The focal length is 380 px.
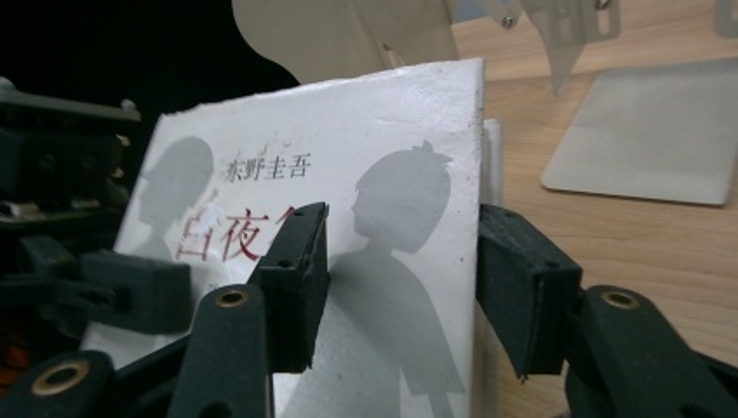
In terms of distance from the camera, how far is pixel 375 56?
41.1 cm

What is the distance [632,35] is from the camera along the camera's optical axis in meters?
0.299

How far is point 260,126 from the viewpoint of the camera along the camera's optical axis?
147 mm

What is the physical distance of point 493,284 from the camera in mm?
80

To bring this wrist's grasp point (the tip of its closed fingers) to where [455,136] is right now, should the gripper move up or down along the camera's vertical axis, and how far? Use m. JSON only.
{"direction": "up", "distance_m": 0.025}

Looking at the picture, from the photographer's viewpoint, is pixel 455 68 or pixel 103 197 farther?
pixel 103 197

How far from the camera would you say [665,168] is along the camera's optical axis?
194 mm

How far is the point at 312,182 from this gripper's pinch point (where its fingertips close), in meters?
0.031

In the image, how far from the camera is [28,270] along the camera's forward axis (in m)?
0.143

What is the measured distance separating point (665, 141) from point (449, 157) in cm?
18.1

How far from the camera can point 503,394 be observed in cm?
15.6

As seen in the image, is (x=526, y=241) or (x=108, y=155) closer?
(x=526, y=241)

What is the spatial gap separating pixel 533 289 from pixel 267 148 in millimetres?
106

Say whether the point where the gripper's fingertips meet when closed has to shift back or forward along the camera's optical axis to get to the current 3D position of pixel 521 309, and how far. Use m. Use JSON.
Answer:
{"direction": "back", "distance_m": 0.043}

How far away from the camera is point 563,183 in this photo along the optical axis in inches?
8.52

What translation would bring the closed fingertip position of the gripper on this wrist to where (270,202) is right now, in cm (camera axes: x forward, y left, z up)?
(1.4, 4.1, 0.8)

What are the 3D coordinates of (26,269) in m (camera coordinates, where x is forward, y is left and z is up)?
(0.143, 0.130, -0.023)

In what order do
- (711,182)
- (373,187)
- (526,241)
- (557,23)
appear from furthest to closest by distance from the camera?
(557,23) → (711,182) → (373,187) → (526,241)

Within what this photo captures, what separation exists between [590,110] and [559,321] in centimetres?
23.5

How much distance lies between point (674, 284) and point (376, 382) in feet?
0.466

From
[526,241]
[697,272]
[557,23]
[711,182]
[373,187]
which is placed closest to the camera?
[526,241]

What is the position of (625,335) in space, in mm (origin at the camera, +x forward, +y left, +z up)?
(55, -38, -19)

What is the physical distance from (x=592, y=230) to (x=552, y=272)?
0.495 ft

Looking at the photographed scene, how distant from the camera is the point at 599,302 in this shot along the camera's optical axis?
0.205ft

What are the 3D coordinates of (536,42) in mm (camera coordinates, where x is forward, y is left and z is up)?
(368, -165, 162)

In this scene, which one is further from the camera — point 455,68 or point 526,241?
point 455,68
